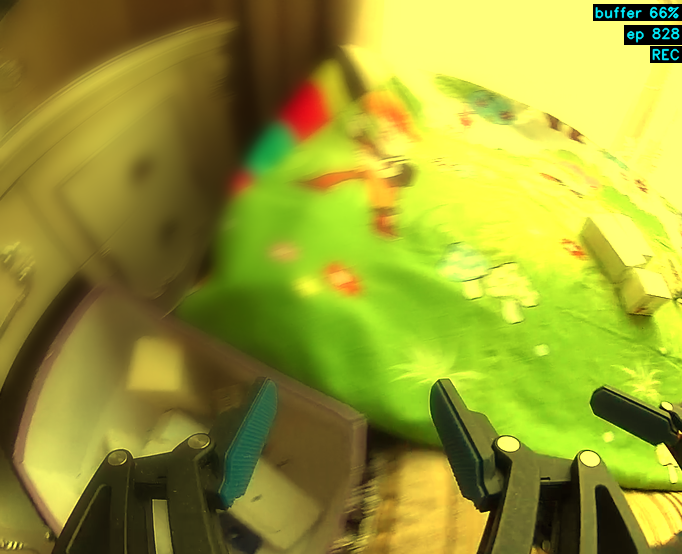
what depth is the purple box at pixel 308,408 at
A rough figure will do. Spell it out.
Twenty centimetres
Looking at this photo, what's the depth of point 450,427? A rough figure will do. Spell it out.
Eight centimetres
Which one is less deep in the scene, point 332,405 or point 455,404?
Point 455,404
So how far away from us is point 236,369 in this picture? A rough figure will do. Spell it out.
Twenty-one centimetres
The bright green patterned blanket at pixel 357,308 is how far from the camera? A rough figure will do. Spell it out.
Twenty-two centimetres
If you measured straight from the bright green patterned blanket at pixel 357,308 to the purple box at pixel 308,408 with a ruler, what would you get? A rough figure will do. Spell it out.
Eight centimetres
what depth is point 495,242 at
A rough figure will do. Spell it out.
Twenty-eight centimetres
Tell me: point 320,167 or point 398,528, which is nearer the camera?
Point 398,528
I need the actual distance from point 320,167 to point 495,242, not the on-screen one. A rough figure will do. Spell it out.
Twenty centimetres
